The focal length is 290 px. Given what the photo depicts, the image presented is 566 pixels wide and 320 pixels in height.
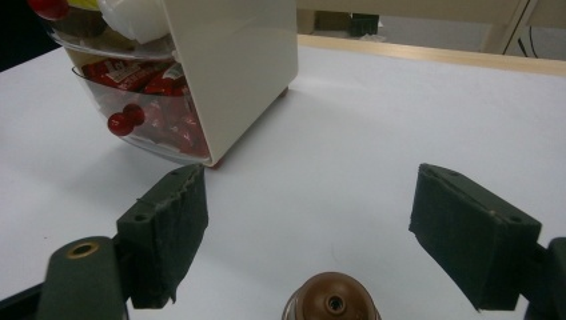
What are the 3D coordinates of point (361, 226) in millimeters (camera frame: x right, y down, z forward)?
(54, 45, 199)

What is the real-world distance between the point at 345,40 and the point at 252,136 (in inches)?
11.86

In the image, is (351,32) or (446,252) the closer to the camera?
(446,252)

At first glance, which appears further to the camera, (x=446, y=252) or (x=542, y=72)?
(x=542, y=72)

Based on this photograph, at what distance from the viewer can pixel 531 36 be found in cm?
167.6

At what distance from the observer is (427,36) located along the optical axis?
207.3cm

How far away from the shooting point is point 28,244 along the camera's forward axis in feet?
0.68

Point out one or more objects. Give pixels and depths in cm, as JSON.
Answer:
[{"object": "container", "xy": [227, 66], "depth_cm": 20.5}]

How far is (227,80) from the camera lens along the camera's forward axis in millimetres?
210

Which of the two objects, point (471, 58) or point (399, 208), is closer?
point (399, 208)

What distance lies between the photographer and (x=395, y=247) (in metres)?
0.19

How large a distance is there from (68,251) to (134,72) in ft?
0.64

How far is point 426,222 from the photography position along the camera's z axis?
0.291 feet

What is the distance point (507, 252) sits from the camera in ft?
0.21

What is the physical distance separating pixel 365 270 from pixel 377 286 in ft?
0.04

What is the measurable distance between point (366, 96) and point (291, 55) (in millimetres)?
93

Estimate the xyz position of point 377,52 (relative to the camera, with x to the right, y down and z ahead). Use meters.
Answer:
(0.145, -0.164, 0.443)

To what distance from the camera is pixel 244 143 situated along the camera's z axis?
0.27m
